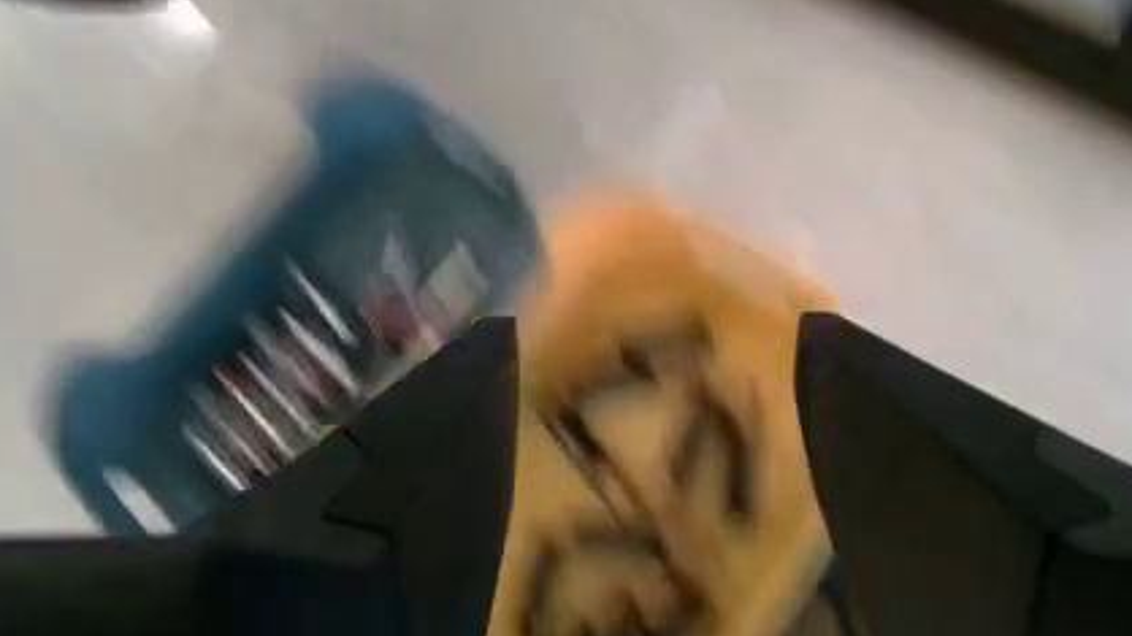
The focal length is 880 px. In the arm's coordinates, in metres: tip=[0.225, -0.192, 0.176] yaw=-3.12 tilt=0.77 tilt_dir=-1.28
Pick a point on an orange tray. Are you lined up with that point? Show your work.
Orange tray: at (662, 477)
Going straight down, the gripper lands at: (753, 480)
Gap right in the image ≈ -0.028 m
Gap up in the image ≈ 0.002 m
Image right, in the arm's axes = (cos(yaw), sin(yaw)) = (cos(-3.12), sin(-3.12)) = (-1.000, -0.022)
Image up, in the arm's axes = (-sin(yaw), cos(yaw)) = (0.022, -1.000)
Move = gap right × image right + gap up × image up = -0.028 × (-1.000, -0.022) + 0.002 × (0.022, -1.000) = (0.028, -0.001) m
Goal = tip + move = (0.225, -0.192) + (0.028, -0.001) = (0.253, -0.193) m
Distance to move = √(0.028² + (-0.001)²) = 0.028 m
Lined up (within 0.02 m)? 0.028 ≥ 0.02, so no
